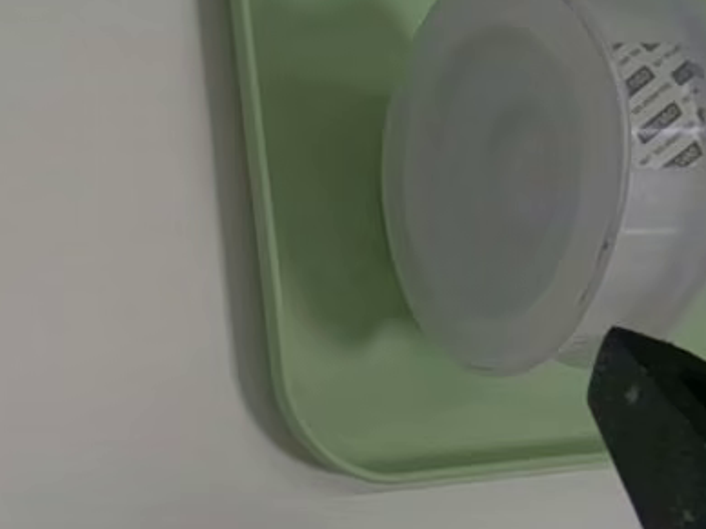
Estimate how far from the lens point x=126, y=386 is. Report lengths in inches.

I'd say 12.8 in.

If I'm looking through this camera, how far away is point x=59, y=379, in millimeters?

316 mm, roughly.

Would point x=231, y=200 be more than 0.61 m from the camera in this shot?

no

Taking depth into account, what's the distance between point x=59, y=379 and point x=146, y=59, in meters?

0.100 m

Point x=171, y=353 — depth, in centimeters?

The depth is 33.4 cm.

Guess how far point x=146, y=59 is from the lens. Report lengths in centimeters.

35.0 cm, roughly.

